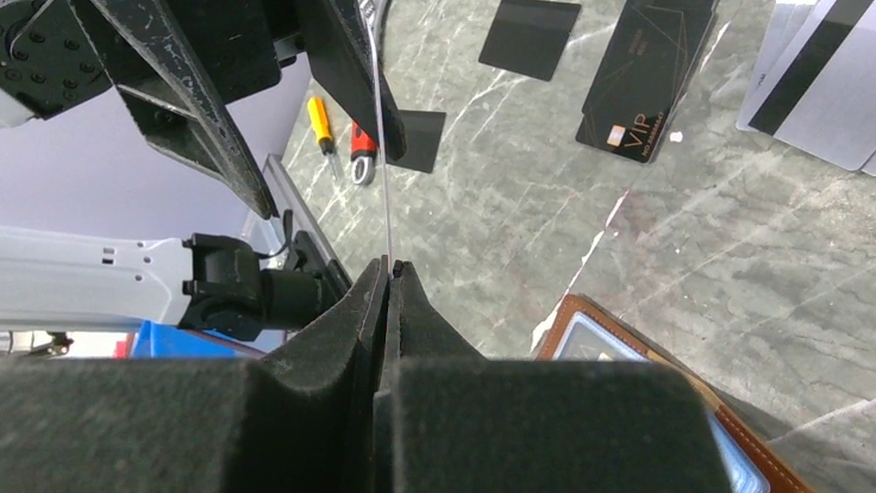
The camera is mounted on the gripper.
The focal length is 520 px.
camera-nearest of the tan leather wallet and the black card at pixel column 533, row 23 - the tan leather wallet
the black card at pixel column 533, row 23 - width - 53 mm
